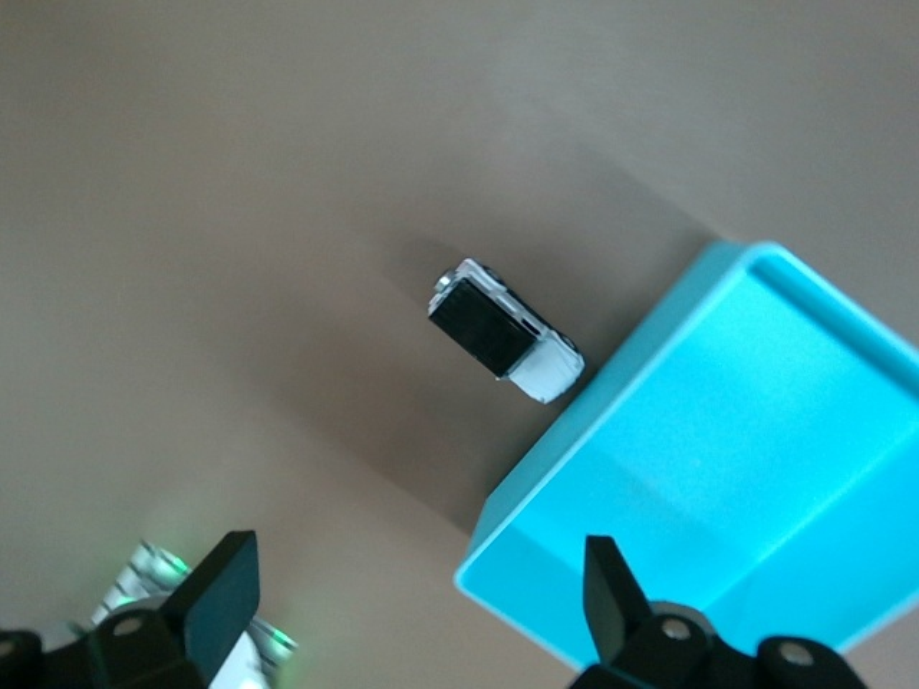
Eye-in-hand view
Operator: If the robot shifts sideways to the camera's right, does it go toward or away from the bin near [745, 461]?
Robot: toward
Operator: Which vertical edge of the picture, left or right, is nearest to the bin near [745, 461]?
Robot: right
